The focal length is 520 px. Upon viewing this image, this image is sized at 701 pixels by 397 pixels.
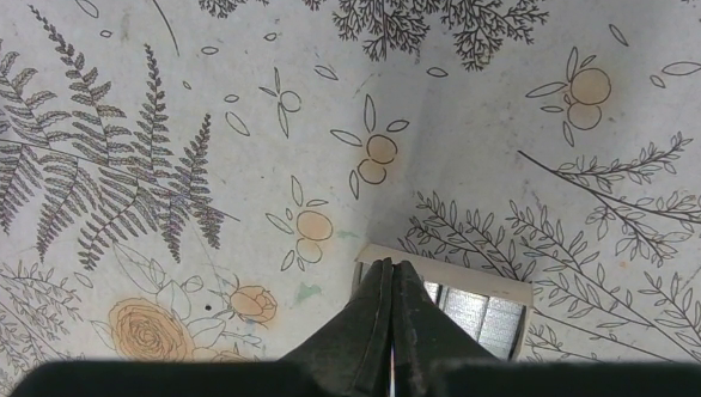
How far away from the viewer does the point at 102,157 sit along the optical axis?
0.636 ft

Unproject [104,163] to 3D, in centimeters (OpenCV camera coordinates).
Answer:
(-8.8, -1.3, 19.4)

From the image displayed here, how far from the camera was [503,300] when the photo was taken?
152 millimetres

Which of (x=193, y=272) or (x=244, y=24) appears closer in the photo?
(x=244, y=24)

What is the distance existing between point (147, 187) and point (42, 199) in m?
0.051

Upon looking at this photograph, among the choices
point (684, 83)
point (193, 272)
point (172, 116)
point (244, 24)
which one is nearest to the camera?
point (684, 83)

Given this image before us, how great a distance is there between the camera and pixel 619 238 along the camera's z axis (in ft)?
0.469

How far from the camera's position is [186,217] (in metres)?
0.191

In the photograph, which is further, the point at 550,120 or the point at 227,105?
the point at 227,105

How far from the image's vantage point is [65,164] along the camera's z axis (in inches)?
7.90

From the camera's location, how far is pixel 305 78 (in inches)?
6.18

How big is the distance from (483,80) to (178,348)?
16.3 cm

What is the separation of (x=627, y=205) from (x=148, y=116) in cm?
15.4

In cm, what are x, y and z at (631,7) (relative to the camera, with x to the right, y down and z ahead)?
(6.9, -4.7, 12.2)

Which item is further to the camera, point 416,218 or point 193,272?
point 193,272

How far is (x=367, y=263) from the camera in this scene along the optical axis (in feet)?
0.558

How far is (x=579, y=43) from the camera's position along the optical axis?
0.129 m

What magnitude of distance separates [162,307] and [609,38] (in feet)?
0.609

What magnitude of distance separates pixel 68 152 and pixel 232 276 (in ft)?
0.246

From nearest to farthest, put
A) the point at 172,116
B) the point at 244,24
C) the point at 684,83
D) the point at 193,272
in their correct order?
the point at 684,83 < the point at 244,24 < the point at 172,116 < the point at 193,272

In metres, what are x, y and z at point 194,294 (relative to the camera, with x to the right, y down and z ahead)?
(-0.060, 0.037, 0.205)

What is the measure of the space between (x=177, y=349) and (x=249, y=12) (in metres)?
0.140

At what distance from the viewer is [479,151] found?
0.484 ft
